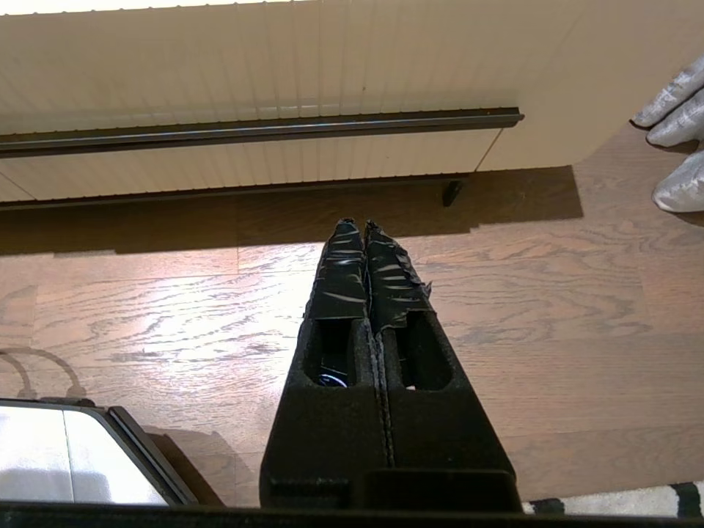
1. camera to the point at (270,155) distance pls
1) 170 millimeters
2) 308 millimeters
3) 1008 millimeters
4) 557 millimeters
4) 557 millimeters
2. whether the point at (269,78) is farther from the viewer than the point at (188,233)
1) No
2) Yes
1) No
3. Range to the point at (398,124)?
1) 970 millimeters
2) 498 millimeters
3) 1891 millimeters
4) 255 millimeters
2) 498 millimeters
4. Looking at this photo, what's the depth of the point at (435,154)?
1) 600 millimeters
2) 375 millimeters
1) 600 millimeters
5. How much distance separates the camera from the point at (276,205)?
1) 765 millimeters
2) 1600 millimeters
1) 765 millimeters
